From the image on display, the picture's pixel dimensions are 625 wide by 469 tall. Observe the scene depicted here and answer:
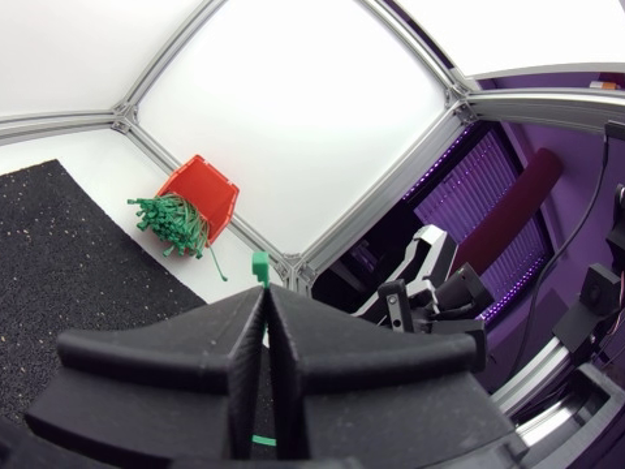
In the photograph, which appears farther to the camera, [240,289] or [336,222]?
[336,222]

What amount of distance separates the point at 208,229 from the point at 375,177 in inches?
19.50

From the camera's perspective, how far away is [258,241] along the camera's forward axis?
0.85 metres

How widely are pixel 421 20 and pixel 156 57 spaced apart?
0.73 meters

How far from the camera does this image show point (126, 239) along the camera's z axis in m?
0.43

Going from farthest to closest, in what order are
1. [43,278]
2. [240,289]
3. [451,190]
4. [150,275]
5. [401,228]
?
[451,190]
[401,228]
[240,289]
[150,275]
[43,278]

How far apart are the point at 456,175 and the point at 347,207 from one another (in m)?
2.15

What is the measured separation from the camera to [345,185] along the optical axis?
0.84 m

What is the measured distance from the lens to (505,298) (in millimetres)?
3112

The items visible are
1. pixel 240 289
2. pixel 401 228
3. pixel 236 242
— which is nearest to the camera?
pixel 240 289

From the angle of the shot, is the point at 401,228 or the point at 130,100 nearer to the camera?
the point at 130,100

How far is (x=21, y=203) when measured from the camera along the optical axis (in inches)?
10.41

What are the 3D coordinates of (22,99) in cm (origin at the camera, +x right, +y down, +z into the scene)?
(-51.7, -24.1, 29.5)

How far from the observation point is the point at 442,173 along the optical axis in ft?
8.13

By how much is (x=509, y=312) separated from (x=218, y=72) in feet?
12.24

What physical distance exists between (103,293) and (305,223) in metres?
0.62

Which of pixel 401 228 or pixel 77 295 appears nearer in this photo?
pixel 77 295

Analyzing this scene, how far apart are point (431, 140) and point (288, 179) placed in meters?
0.43

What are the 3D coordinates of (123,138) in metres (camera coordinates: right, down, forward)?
(-0.519, -0.263, 0.664)

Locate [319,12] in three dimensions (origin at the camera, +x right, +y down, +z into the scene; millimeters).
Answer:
(45, -603, 645)

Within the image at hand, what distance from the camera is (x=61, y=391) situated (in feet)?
0.09

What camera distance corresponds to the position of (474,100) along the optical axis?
66.4 cm

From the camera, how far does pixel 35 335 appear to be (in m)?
0.20
